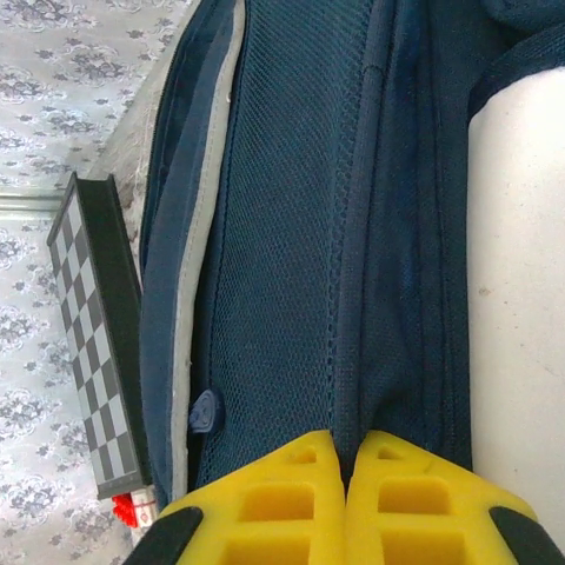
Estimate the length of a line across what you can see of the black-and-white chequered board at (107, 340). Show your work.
True size ≈ 34.8 cm
Edge pixels: (77, 178), (135, 488)
Apparent size = √((135 − 77)² + (488 − 178)²) = 315 px
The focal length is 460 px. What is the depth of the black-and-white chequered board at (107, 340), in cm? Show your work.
Distance from the camera = focal length × true size / apparent size = 460 × 34.8 / 315 = 50.8 cm
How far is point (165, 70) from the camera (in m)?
0.448
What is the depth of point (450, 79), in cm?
10.7
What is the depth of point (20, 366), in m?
0.622
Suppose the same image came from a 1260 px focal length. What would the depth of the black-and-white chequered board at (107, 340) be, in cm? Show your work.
Distance from the camera = focal length × true size / apparent size = 1260 × 34.8 / 315 = 139.2 cm
